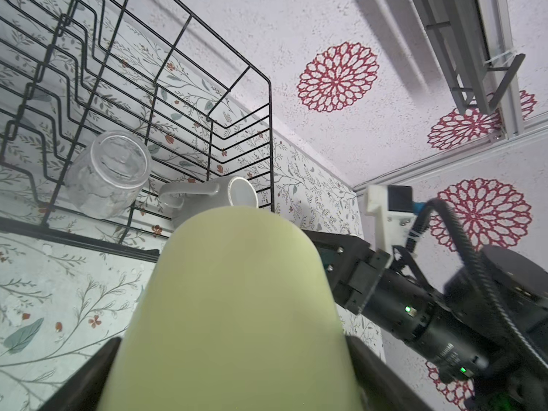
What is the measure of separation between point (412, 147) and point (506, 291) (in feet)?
2.240

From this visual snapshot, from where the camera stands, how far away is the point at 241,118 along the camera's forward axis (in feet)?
1.846

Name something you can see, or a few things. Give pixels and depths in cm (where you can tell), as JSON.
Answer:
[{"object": "clear glass", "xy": [109, 174]}, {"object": "yellow-green mug", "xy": [239, 316], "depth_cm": 7.0}]

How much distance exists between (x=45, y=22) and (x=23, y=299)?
1.091ft

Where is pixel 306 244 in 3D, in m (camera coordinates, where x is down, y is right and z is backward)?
(0.015, 0.012, -0.102)

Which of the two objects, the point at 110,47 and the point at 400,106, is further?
the point at 400,106

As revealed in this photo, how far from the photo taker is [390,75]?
0.596 metres

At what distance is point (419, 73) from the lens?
0.601m

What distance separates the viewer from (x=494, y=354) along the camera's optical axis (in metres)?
0.241

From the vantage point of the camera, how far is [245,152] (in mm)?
533

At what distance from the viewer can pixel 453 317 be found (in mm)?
253

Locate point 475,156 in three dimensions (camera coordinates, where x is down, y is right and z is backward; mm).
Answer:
(-128, 560, -805)

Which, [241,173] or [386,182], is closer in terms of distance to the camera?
[241,173]

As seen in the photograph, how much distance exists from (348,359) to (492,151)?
921 mm

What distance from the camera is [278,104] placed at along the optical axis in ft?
2.092

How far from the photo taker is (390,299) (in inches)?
10.45

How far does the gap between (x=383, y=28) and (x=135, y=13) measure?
45.5 cm

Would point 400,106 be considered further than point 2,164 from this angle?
Yes
